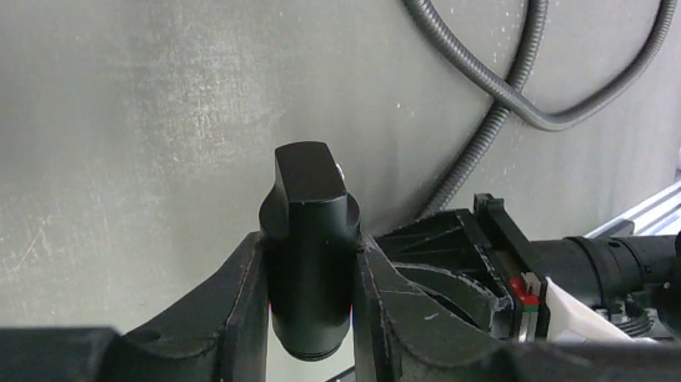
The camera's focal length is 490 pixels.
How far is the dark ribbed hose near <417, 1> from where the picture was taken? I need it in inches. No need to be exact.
It's about 12 inches away.
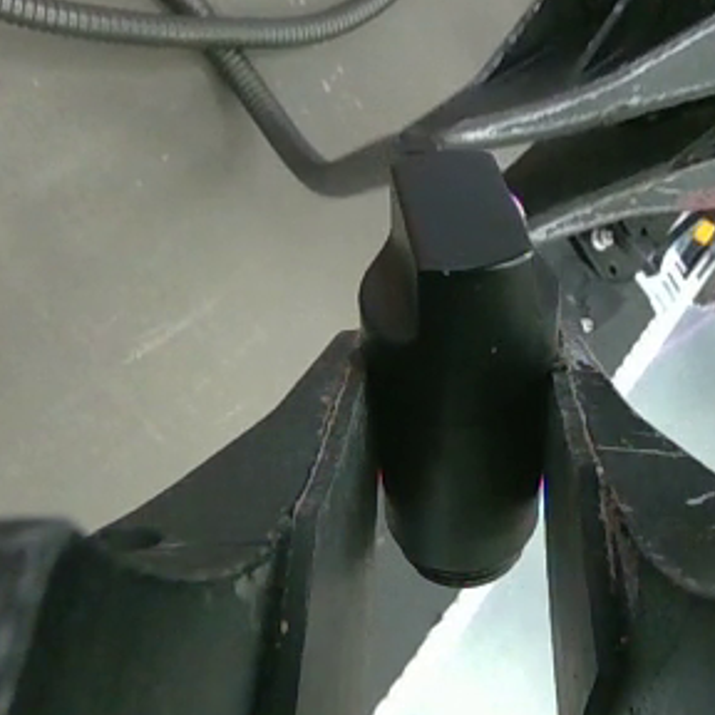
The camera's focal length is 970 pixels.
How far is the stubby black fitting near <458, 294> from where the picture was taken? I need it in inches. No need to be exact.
It's about 4 inches away.
